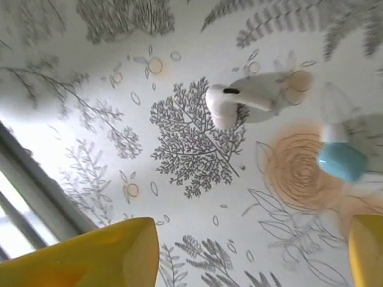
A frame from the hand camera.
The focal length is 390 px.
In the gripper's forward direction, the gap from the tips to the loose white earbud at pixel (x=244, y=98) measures 4in.
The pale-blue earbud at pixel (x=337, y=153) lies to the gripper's right.
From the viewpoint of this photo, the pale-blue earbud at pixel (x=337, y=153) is 7in away.
